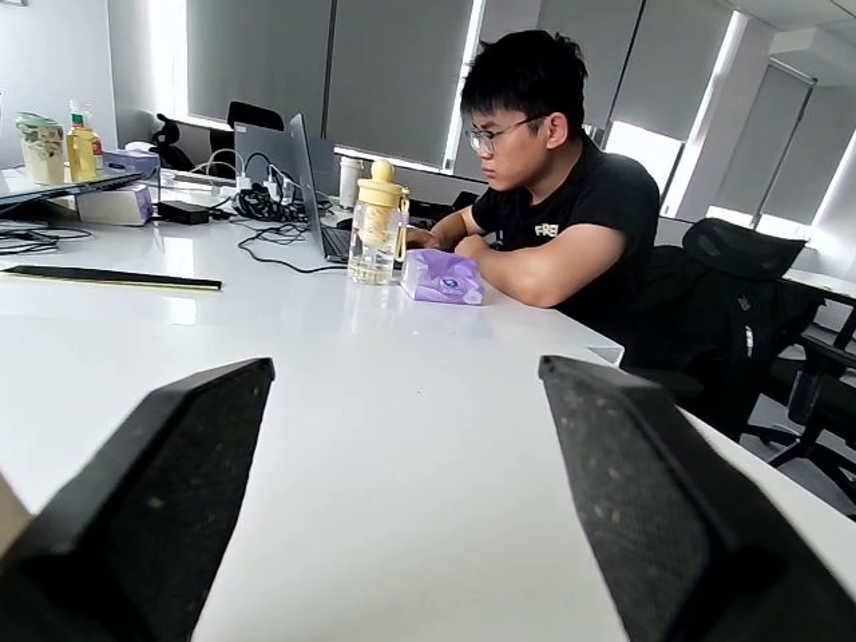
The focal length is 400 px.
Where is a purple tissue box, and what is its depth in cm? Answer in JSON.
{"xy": [442, 277], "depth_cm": 63.8}
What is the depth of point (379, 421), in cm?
30.9
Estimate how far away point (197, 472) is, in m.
0.070
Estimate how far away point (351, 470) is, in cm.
25.5
